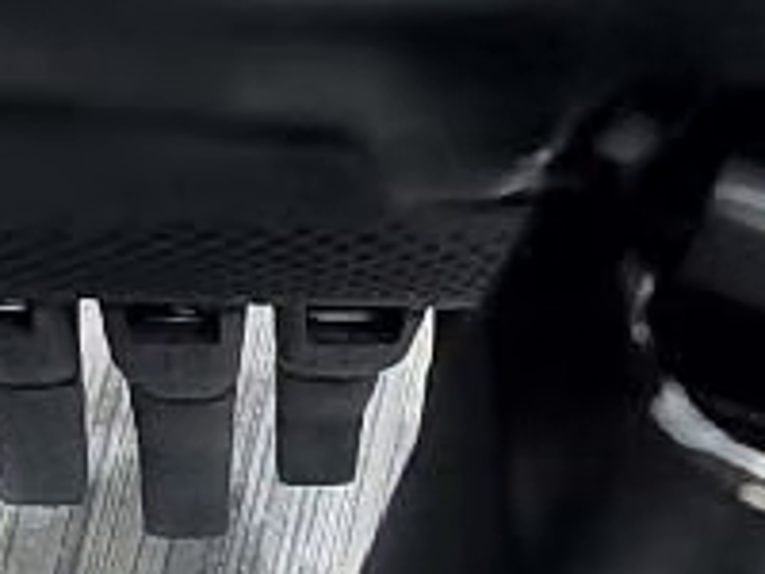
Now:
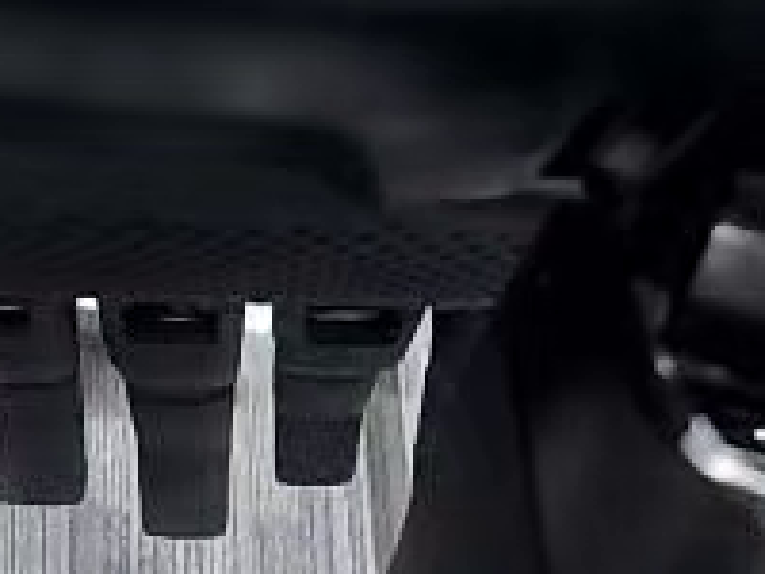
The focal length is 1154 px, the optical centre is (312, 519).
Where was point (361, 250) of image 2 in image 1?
on the gripper
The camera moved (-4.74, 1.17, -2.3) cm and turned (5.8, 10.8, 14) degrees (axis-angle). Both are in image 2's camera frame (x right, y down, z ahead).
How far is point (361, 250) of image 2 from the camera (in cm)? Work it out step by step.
Match in image 1: it moves with the camera, so can't triangulate
Estimated depth ≈ 7.5 cm
